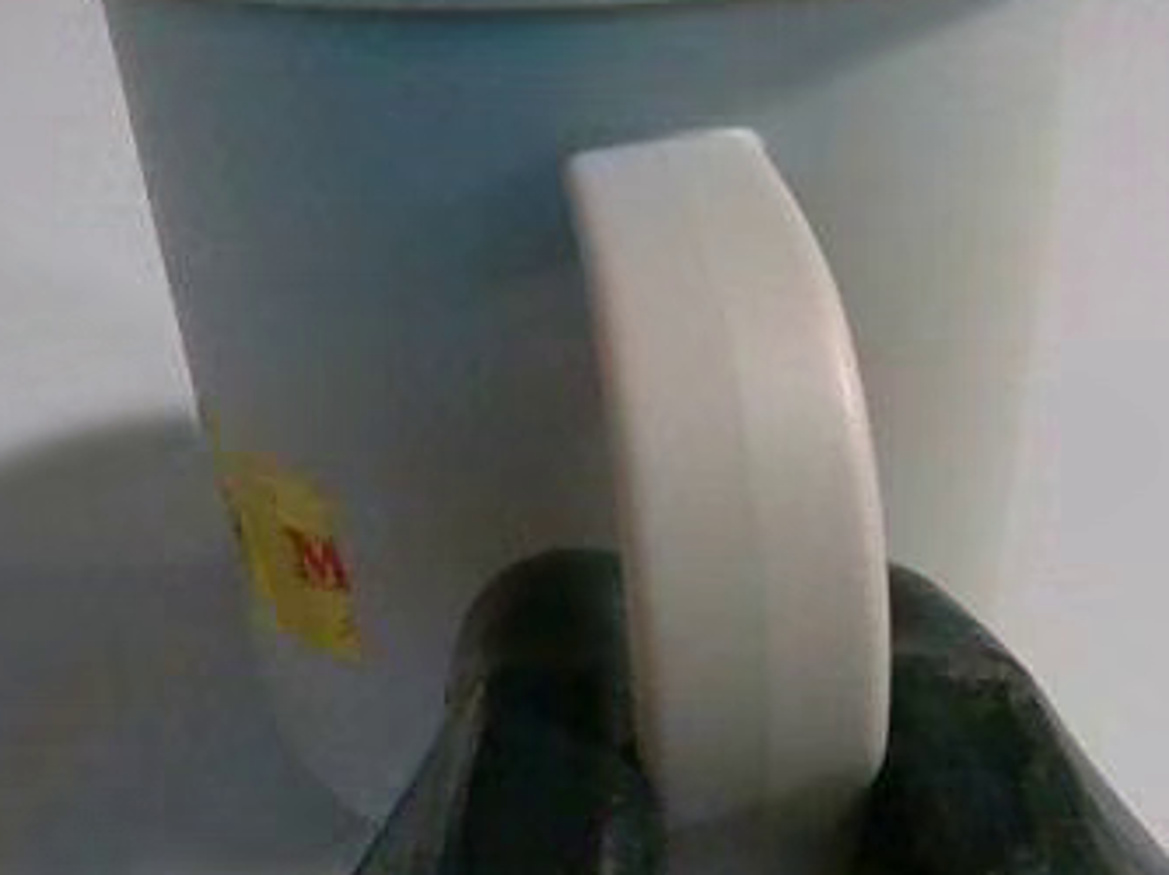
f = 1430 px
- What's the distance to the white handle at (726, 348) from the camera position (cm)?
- 6.8 centimetres
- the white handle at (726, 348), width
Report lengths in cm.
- 1.2 centimetres
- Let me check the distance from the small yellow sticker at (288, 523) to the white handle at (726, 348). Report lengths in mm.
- 62 millimetres
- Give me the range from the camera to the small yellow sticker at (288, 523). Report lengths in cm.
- 12.0 centimetres
